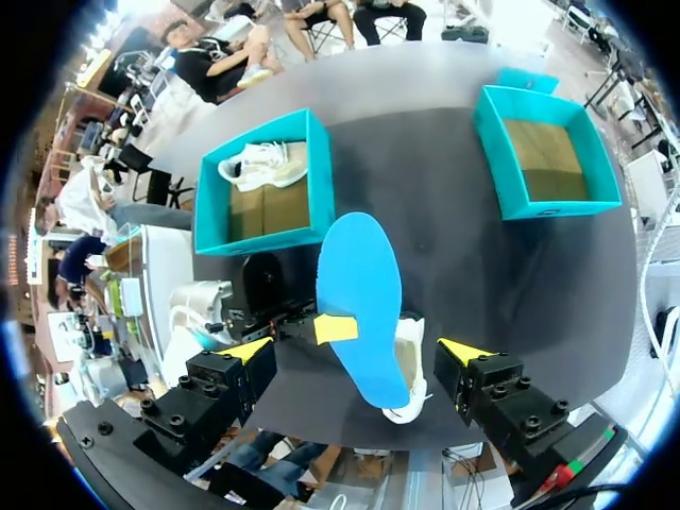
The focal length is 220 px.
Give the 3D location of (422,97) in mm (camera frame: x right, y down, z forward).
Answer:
(192, -471, 494)

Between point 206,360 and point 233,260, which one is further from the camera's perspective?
point 233,260

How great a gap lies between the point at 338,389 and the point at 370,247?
1.619 ft

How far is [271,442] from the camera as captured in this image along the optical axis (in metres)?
0.881

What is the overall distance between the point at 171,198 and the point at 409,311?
7.842ft

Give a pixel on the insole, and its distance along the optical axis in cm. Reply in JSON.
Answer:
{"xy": [364, 304], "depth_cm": 21.0}

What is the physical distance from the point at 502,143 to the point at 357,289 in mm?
432

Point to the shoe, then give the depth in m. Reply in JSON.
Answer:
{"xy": [409, 371], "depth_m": 0.402}

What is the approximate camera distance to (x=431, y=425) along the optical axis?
0.471 meters

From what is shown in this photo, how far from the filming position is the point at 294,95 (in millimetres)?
598

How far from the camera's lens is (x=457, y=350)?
8.9 cm

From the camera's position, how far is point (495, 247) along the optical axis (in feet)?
1.474

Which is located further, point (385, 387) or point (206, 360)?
point (385, 387)

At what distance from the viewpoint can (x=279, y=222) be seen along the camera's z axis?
576mm

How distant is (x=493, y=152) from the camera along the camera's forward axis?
1.330ft

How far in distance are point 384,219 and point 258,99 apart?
708mm

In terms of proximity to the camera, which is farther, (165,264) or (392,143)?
(165,264)

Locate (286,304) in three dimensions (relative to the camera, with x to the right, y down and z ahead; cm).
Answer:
(-8.4, 5.3, 26.0)

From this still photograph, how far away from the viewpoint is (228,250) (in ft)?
1.653
